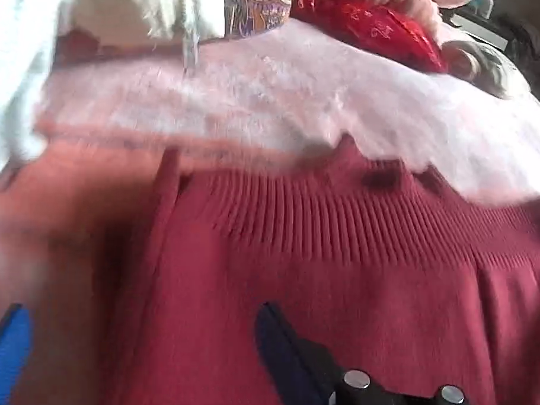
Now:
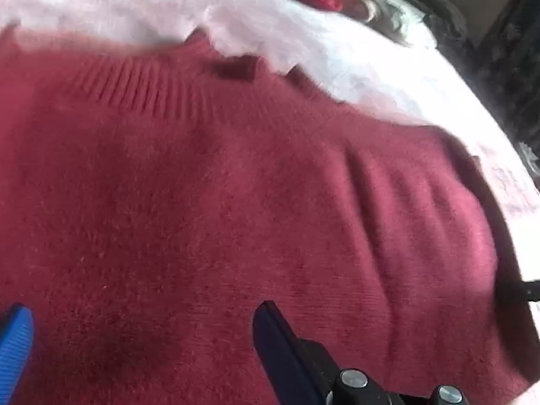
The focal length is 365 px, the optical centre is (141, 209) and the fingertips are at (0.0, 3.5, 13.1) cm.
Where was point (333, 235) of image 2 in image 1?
[465, 357]
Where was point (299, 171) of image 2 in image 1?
[442, 300]
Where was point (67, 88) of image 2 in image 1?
[243, 229]
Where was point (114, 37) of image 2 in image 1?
[265, 144]
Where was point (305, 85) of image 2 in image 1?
[439, 186]
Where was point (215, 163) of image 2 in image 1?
[380, 309]
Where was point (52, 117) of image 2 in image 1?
[238, 270]
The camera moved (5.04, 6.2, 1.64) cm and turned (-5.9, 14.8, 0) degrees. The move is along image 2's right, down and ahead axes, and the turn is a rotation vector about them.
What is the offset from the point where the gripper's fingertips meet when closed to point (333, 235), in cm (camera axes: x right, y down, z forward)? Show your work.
Same point in image 1: (465, 357)
Lens distortion: too large to triangulate
Depth by eye ≈ 18.4 cm
Right of the camera ≈ 10.8 cm
Down from the camera ≈ 1.4 cm
Offset = (right, down, depth) − fingertips = (10.8, 1.4, 18.4) − (0.0, 3.5, 13.1) = (10.8, -2.1, 5.3) cm
Between the fingers? no
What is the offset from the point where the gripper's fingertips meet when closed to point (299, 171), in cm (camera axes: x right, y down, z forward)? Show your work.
Same point in image 1: (442, 300)
Lens distortion: too large to triangulate
Depth by eye ≈ 20.4 cm
Right of the camera ≈ 9.5 cm
Down from the camera ≈ -2.3 cm
Offset = (right, down, depth) − fingertips = (9.5, -2.3, 20.4) − (0.0, 3.5, 13.1) = (9.5, -5.8, 7.3) cm
Between the fingers? no
